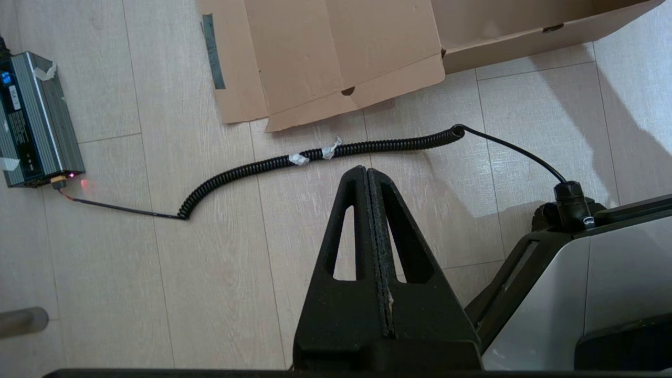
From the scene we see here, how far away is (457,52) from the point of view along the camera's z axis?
1.618ft

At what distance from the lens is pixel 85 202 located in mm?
669

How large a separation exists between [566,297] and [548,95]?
0.40 m

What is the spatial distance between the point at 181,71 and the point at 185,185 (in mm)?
217

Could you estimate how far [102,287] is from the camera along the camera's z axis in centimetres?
67.2

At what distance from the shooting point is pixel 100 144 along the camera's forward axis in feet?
2.17

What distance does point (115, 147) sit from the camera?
26.02 inches

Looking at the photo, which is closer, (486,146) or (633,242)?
(633,242)

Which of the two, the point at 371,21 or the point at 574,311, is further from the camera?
the point at 371,21

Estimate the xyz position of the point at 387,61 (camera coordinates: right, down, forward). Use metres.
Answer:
(0.078, -0.205, 0.524)

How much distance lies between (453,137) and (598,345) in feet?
1.00

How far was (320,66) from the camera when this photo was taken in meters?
0.58

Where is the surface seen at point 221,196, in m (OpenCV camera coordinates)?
(-0.218, 0.004, 0.647)

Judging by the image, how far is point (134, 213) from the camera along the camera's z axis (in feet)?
2.17

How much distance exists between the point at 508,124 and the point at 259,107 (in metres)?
0.45

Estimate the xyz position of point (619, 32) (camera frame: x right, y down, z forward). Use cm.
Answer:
(49.0, -28.1, 58.5)

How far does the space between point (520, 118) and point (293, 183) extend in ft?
1.39

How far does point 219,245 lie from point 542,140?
620mm

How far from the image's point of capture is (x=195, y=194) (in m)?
0.64

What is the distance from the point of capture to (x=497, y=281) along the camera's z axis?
41.4 centimetres

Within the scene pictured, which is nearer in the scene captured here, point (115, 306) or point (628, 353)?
point (628, 353)
